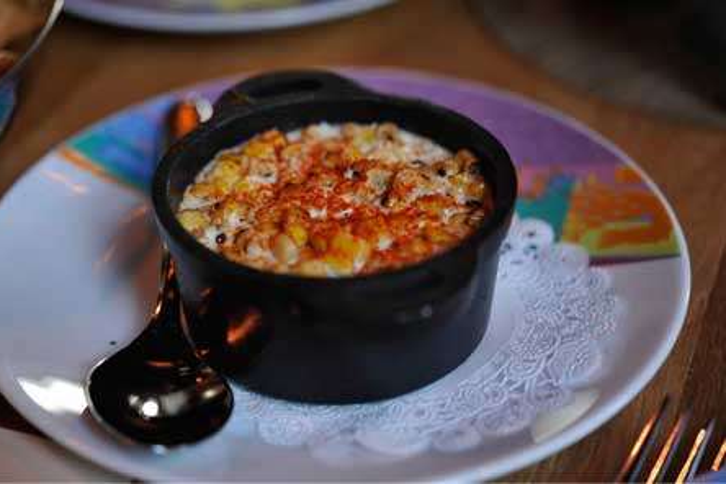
What's the spatial distance between the black ceramic pot at (332, 309) and the point at (192, 211)?
Options: 34 millimeters | 72 millimeters
72 millimeters
Estimate how far from the lens the pot handle at (285, 89) is.
Options: 535 millimeters | 219 millimeters | 342 millimeters
535 millimeters
Estimate how far the metal spoon at (161, 363) lies from the white paper doily at (486, 393) in the physical scene.
Options: 43 millimeters | 94 millimeters | 20 millimeters | 9 millimeters
94 millimeters
Report the depth value at the point at (205, 147).
Options: 273 millimeters | 85 millimeters | 491 millimeters | 152 millimeters
491 millimeters
How far would I have to move to get from the pot handle at (285, 89) to the point at (205, 147) in a straight line?
Options: 33 millimeters | 55 millimeters
55 millimeters
